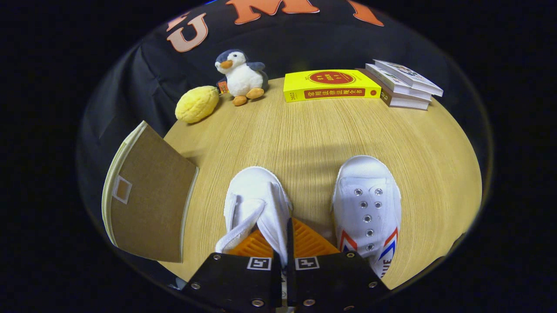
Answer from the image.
i need the depth for the wooden table at pixel column 313, row 130
Report lengths in metres. Digits only.
Answer: 0.266
Estimate the camera's range to the plush penguin at pixel column 240, row 77. Report lengths in metres. Digits only.
Answer: 0.340
What's the camera's distance to the yellow plush lemon at pixel column 197, row 103? Report lengths in metres. Digits only.
Answer: 0.357
Say which is more distant from the camera: pixel column 322, row 114 or pixel column 206, row 68.
Answer: pixel column 206, row 68
Could you tell me how far apart the plush penguin at pixel column 240, row 77 and the wooden table at pixel column 313, row 130 really are? Report lengths in metres. Digits only.
Answer: 0.296
